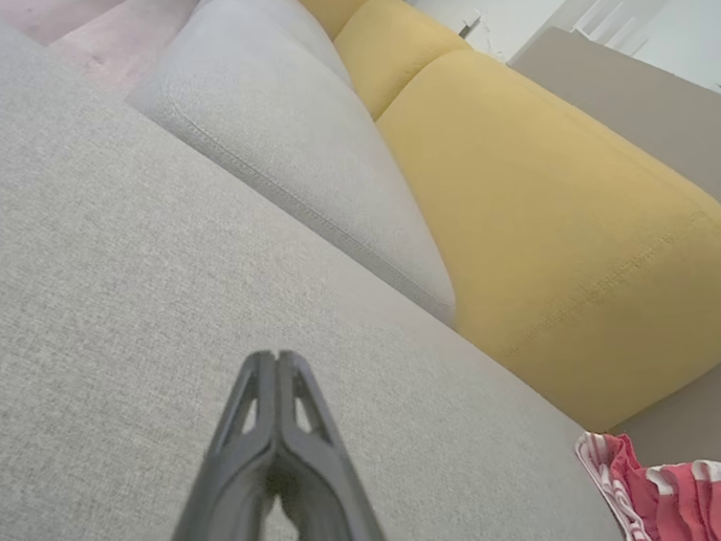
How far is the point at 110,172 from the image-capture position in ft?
0.991

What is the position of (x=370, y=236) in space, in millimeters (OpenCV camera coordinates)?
(11, -45, 724)

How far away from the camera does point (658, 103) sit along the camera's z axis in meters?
1.324

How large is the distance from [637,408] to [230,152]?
76.4 centimetres

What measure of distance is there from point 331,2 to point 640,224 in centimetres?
235.0

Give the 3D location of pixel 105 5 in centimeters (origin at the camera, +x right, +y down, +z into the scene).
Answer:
(-89.4, -93.9, 175.7)

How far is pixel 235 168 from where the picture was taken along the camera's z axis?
61.9 cm

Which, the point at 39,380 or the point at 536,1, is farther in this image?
the point at 536,1

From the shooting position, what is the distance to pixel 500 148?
109.3cm

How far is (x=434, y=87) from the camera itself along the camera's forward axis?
1509 millimetres

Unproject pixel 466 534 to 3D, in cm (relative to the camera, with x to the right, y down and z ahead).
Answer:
(6.2, 15.3, 29.5)

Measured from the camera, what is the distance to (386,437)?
30.4 cm

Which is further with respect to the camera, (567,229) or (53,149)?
(567,229)

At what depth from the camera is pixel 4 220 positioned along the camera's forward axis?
0.212 metres

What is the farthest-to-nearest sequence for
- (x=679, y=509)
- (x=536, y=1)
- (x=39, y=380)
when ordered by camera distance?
1. (x=536, y=1)
2. (x=679, y=509)
3. (x=39, y=380)

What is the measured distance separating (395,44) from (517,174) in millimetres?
1122

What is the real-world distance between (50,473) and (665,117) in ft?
4.690

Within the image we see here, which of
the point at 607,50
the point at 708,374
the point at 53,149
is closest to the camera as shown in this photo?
the point at 53,149

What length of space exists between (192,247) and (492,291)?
65.1cm

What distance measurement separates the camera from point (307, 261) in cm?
41.5

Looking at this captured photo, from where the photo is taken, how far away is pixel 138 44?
171.4 cm

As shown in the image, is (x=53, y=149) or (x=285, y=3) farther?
(x=285, y=3)

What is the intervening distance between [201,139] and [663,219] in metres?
0.613
